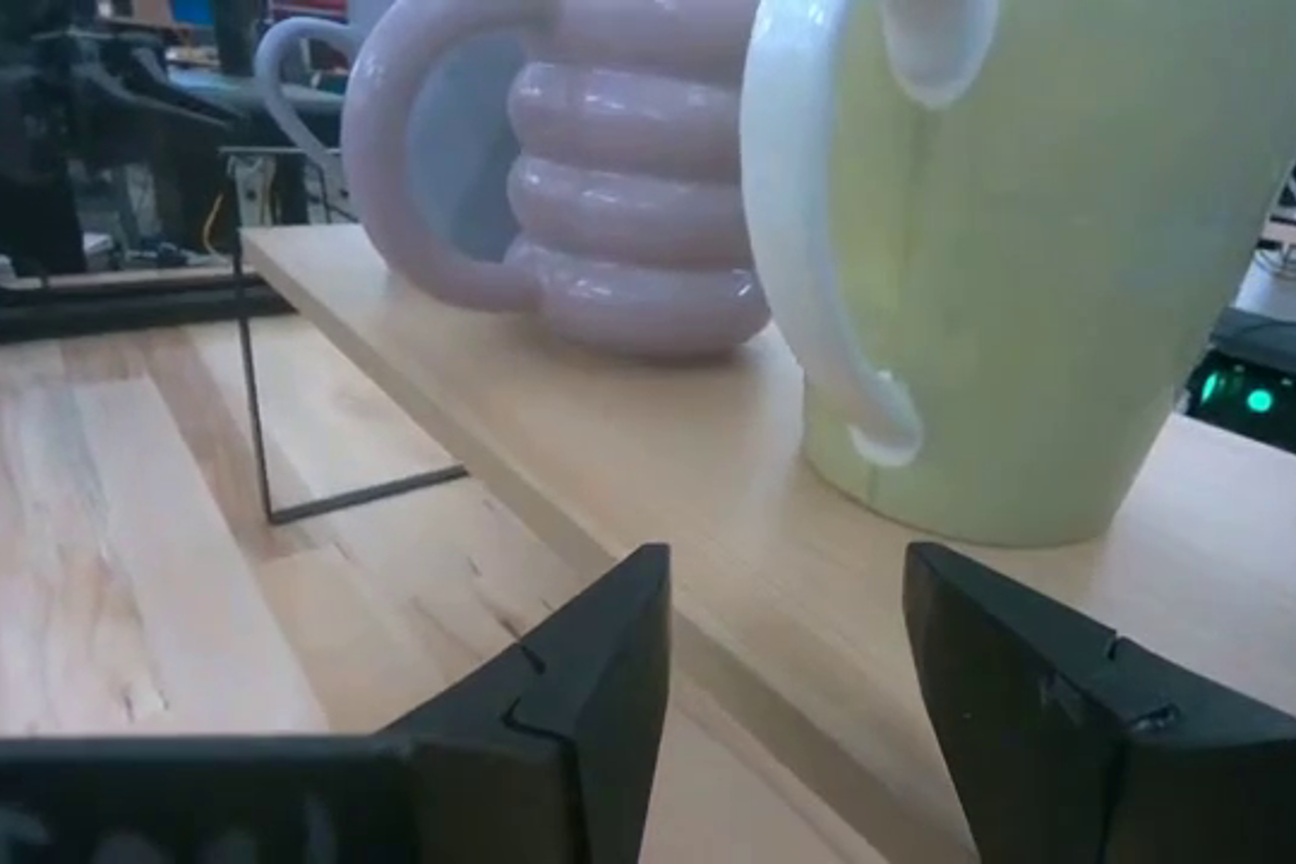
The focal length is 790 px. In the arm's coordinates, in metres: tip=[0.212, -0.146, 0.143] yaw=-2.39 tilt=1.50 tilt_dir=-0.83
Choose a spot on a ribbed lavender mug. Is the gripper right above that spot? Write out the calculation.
Ribbed lavender mug: pixel (630, 272)
Going straight down, the gripper lands at: (757, 705)
Gap right in the image ≈ -0.036 m
Gap up in the image ≈ 0.130 m
Image right, in the arm's axes = (cos(yaw), sin(yaw)) = (cos(-2.39), sin(-2.39)) = (-0.731, -0.683)
Image up, in the arm's axes = (-sin(yaw), cos(yaw)) = (0.683, -0.731)
Move = gap right × image right + gap up × image up = -0.036 × (-0.731, -0.683) + 0.130 × (0.683, -0.731) = (0.115, -0.070) m
Goal = tip + move = (0.212, -0.146) + (0.115, -0.070) = (0.327, -0.216) m
Distance to move = √(0.115² + (-0.070)²) = 0.135 m
Lined up (within 0.02 m)? 0.135 ≥ 0.02, so no
